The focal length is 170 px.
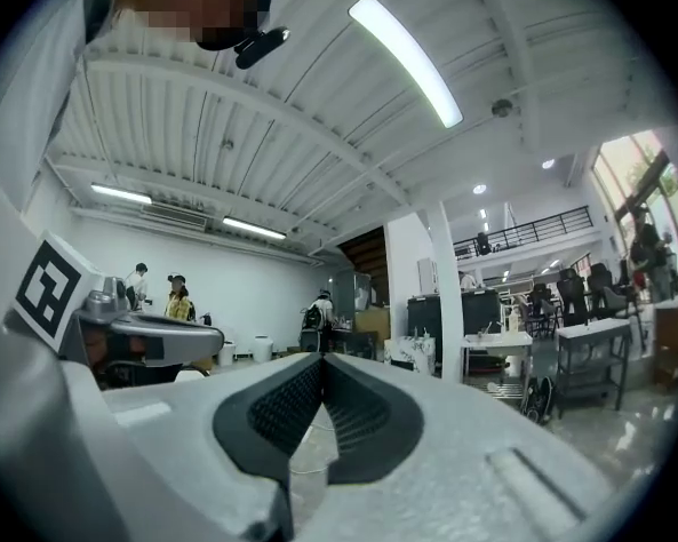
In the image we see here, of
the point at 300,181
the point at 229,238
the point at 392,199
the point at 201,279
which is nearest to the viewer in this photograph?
the point at 300,181

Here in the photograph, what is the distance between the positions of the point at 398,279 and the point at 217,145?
10.132 ft

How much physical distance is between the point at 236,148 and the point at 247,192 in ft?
2.75

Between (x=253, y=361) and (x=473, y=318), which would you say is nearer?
(x=473, y=318)

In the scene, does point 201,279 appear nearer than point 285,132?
No

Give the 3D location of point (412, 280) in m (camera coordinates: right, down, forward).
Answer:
(1.362, 0.181, 3.102)

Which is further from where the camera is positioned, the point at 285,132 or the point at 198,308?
the point at 198,308

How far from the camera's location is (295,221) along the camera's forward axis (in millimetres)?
2977

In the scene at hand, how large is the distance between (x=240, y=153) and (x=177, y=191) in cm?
117.8

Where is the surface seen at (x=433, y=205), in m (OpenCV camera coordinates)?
(1.306, -0.891, 2.138)

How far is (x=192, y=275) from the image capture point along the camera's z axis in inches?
111.60

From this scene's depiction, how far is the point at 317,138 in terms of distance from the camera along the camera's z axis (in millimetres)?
1393

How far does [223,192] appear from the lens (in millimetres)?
2145

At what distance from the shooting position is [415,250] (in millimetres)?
3485

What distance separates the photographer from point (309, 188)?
7.627ft

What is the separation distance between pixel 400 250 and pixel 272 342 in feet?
10.23

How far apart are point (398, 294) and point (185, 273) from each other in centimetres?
404.5

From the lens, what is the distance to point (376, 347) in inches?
93.32

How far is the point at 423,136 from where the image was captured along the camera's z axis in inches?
58.24

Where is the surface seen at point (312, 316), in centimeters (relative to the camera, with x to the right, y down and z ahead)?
(-38.2, 66.6, 246.7)

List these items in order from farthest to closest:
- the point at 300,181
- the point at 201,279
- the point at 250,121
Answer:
the point at 201,279 → the point at 300,181 → the point at 250,121

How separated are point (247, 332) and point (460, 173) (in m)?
4.75

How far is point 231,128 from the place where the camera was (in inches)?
49.57
